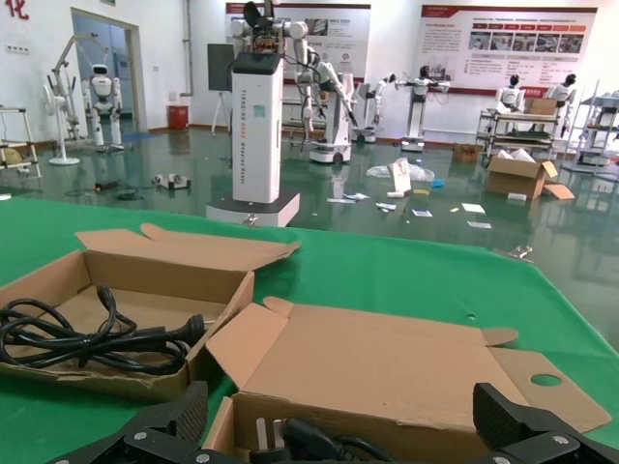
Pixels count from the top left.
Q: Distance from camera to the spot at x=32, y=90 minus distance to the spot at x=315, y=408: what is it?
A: The spot at x=32, y=90 sits 4.61 m further back.
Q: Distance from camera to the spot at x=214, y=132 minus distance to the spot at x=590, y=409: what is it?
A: The spot at x=214, y=132 sits 6.76 m further back.
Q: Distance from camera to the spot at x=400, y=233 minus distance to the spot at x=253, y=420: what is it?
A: The spot at x=400, y=233 sits 2.81 m further back.
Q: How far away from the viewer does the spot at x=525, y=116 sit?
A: Close to 5.50 m.
